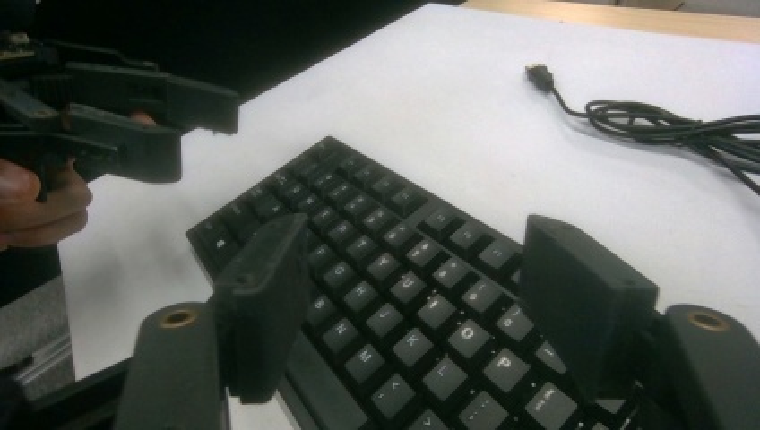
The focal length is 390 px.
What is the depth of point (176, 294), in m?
0.247
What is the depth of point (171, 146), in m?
0.158
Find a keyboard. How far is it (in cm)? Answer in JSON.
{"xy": [423, 353], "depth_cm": 16.0}
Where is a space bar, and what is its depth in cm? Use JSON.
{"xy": [328, 400], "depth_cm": 15.8}
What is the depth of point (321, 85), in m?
0.417
